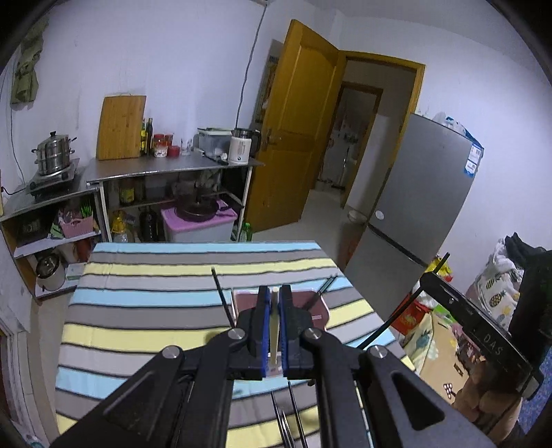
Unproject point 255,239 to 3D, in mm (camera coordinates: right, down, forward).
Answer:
(-159, 26, 1923)

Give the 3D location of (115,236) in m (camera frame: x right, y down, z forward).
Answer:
(-1.068, -0.004, 1.155)

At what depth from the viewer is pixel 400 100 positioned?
6.659 ft

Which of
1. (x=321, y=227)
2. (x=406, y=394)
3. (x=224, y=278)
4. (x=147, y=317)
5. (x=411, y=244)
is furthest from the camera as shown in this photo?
(x=321, y=227)

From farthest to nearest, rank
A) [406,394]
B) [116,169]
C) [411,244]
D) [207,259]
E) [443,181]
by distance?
[411,244]
[116,169]
[443,181]
[207,259]
[406,394]

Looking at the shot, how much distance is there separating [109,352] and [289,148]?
1.800m

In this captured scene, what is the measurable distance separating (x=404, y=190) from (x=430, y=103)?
2.767ft

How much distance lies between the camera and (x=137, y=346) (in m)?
0.294

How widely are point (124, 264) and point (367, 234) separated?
1.290 m

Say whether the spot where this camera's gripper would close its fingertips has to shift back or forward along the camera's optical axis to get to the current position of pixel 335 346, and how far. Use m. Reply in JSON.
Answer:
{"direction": "back", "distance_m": 0.061}

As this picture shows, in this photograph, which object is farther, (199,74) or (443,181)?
(199,74)

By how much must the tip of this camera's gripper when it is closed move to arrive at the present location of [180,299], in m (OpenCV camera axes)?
(-0.201, 0.102, 0.287)

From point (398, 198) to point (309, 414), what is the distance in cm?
116.7

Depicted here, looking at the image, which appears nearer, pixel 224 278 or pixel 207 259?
pixel 224 278

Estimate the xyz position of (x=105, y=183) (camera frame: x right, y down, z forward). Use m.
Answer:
(-1.065, -0.338, 1.004)

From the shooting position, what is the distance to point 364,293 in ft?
4.476

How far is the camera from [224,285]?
0.487 metres

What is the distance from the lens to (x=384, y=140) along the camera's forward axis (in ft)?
7.975

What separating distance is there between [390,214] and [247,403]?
121.0cm

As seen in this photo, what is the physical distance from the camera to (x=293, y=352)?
0.238 ft

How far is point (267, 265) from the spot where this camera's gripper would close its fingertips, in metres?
0.467

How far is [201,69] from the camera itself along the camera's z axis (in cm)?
113.3

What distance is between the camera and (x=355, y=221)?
2.825 m

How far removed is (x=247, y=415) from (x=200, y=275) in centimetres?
34.1

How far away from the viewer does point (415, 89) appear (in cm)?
110.3

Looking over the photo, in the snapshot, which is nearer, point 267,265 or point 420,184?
point 267,265

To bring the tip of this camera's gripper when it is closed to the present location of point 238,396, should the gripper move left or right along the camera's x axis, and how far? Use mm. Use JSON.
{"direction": "left", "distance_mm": 58}
